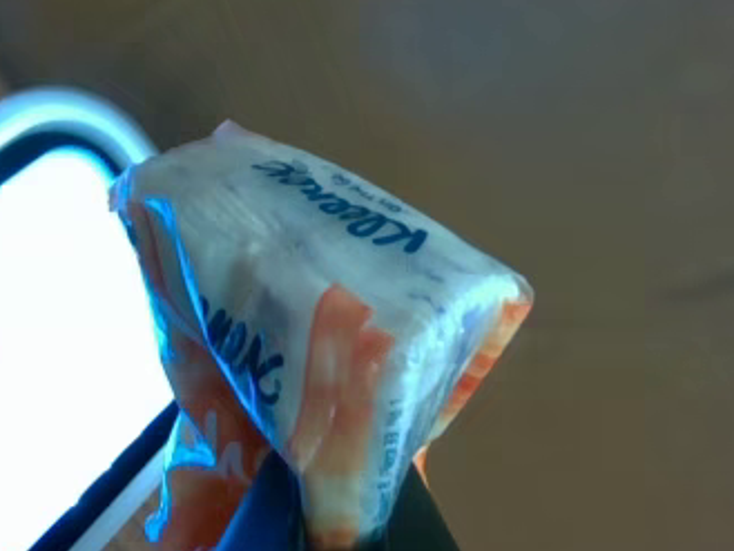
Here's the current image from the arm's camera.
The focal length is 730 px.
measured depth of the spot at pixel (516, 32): 8 inches.
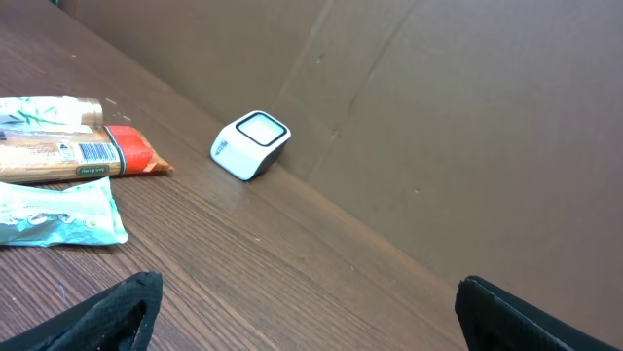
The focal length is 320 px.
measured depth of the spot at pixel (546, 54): 20 inches.
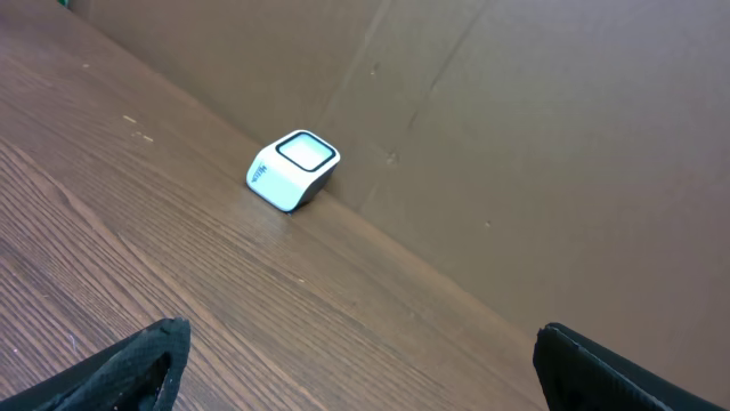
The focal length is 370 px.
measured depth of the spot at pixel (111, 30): 33 inches.
